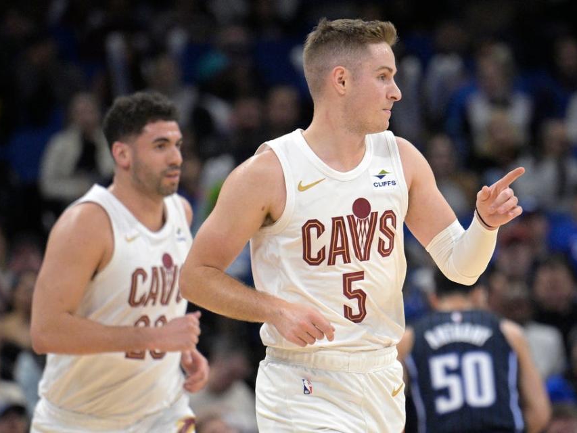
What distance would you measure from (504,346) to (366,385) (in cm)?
416

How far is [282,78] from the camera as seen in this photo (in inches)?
1089

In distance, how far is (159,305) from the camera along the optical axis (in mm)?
11429

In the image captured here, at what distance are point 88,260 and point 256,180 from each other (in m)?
2.28

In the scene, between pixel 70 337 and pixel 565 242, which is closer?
pixel 70 337

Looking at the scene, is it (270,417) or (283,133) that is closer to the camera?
(270,417)

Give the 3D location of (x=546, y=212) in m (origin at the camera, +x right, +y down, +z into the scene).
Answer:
(2.98, -0.05, 23.46)

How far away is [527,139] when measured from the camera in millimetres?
24863

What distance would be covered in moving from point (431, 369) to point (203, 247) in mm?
4287

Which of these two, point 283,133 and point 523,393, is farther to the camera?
point 283,133

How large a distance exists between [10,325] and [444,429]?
7.46 metres

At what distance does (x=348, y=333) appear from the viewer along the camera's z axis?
9024 mm

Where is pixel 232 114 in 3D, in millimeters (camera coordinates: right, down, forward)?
(-688, -1248, 24968)

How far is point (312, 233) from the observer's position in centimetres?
902

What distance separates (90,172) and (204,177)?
1280 mm

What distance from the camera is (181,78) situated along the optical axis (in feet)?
89.3

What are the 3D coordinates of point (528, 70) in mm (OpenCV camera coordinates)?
(3322, -2026, 28176)

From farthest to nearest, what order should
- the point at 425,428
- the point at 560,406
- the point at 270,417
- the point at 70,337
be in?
the point at 560,406 > the point at 425,428 > the point at 70,337 > the point at 270,417

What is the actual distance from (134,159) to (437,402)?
2.65 meters

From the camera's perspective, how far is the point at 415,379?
13.0 m

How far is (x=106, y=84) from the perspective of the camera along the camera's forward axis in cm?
2442

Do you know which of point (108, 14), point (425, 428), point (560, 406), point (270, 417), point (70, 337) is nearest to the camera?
point (270, 417)

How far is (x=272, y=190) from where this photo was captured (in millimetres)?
9008
